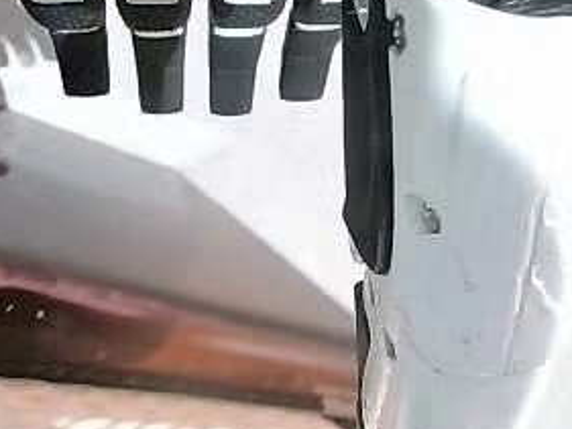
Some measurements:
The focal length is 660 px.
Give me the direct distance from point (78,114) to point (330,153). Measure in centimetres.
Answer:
Taking depth into account, point (78,114) and point (330,153) are 35.7 centimetres apart.
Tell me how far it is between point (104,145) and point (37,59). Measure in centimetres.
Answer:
The distance of point (104,145) from point (37,59) is about 11.3 centimetres.
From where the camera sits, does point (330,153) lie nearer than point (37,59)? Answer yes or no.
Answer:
no
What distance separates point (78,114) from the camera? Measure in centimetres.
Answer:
Along the camera's viewing axis, point (78,114) is 63.1 centimetres out.
